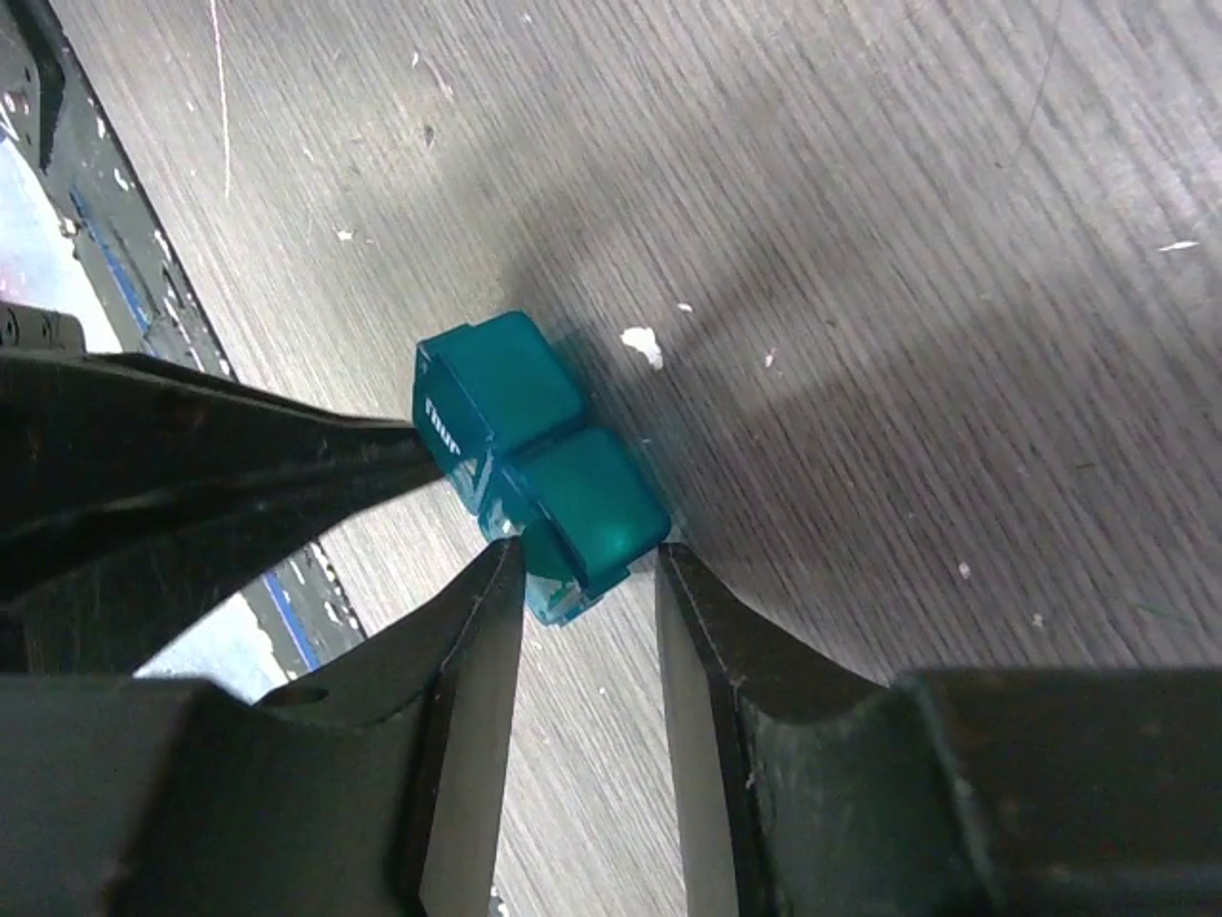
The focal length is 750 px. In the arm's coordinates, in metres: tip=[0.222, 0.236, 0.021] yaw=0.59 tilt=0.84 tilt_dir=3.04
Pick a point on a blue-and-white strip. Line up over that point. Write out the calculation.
Blue-and-white strip: pixel (287, 612)
Spot straight below the gripper: (589, 557)
Gap right in the picture ~ -0.203 m
Gap up in the picture ~ -0.109 m
Picture right, in the arm's axes = (cos(yaw), sin(yaw)) = (cos(0.59), sin(0.59)) = (0.831, 0.556)
Picture up, in the arm's axes = (-sin(yaw), cos(yaw)) = (-0.556, 0.831)
Move = gap right * picture right + gap up * picture up = -0.203 * (0.831, 0.556) + (-0.109) * (-0.556, 0.831) = (-0.108, -0.203) m
Goal = tip + move = (0.222, 0.236) + (-0.108, -0.203) = (0.114, 0.033) m
Distance to move = sqrt((-0.108)**2 + (-0.203)**2) = 0.230 m
Lined up before the move (within 0.02 m)? 0.230 >= 0.02, so no
